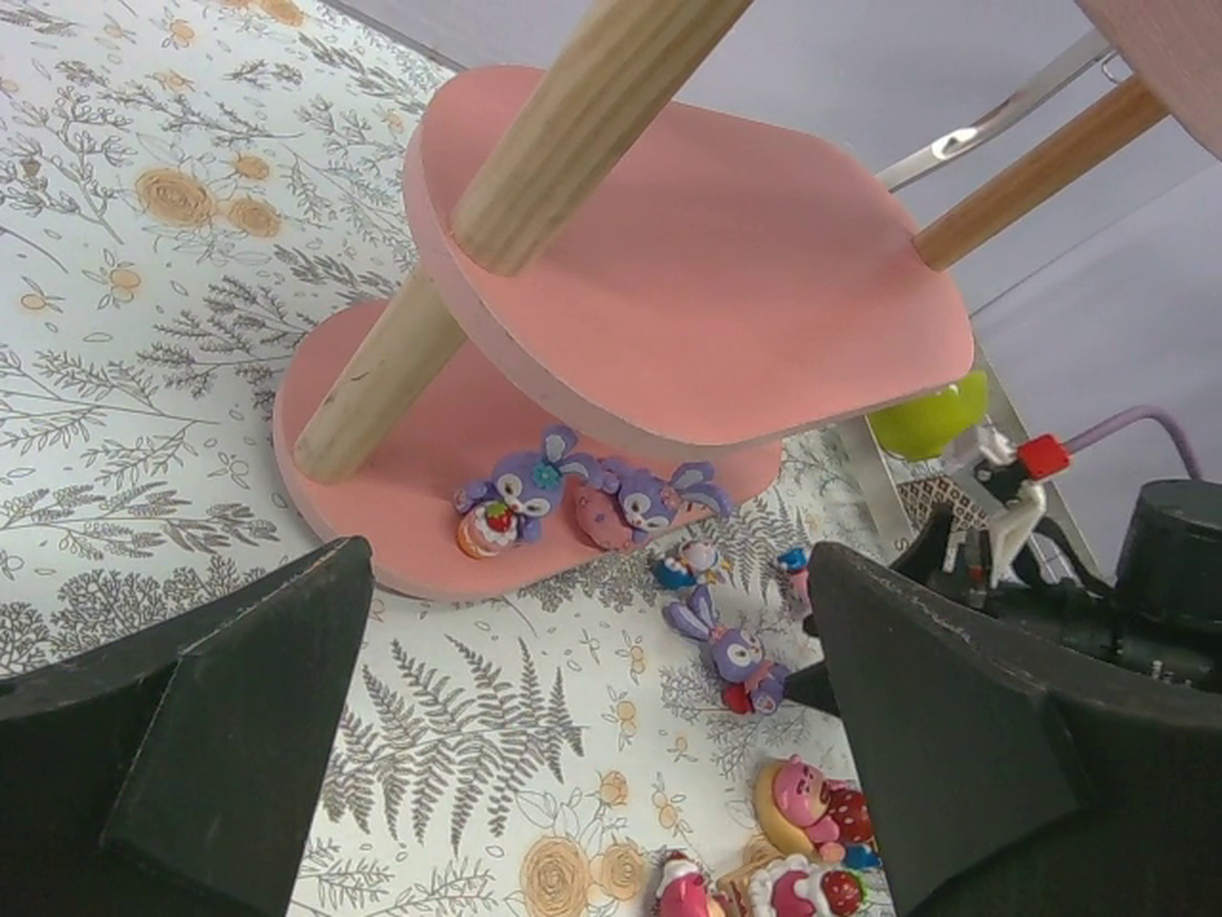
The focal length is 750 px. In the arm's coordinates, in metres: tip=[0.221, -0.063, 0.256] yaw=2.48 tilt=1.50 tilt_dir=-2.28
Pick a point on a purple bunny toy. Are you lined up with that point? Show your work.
Purple bunny toy: at (753, 679)
Going straight down, the gripper lands at: (255, 774)
Error right in the picture ~ 0.277 m
Error up in the picture ~ 0.092 m
Picture right, in the arm's axes = (cos(yaw), sin(yaw)) = (cos(2.48), sin(2.48)) = (-0.789, 0.614)
Picture up, in the arm's axes = (-sin(yaw), cos(yaw)) = (-0.614, -0.789)
Move = error right * picture right + error up * picture up = 0.277 * (-0.789, 0.614) + 0.092 * (-0.614, -0.789) = (-0.275, 0.097) m
New position = tip + move = (0.221, -0.063) + (-0.275, 0.097) = (-0.054, 0.034) m
Length of the move = sqrt((-0.275)**2 + 0.097**2) = 0.292 m
Lined up (within 0.02 m)? 0.292 >= 0.02, so no
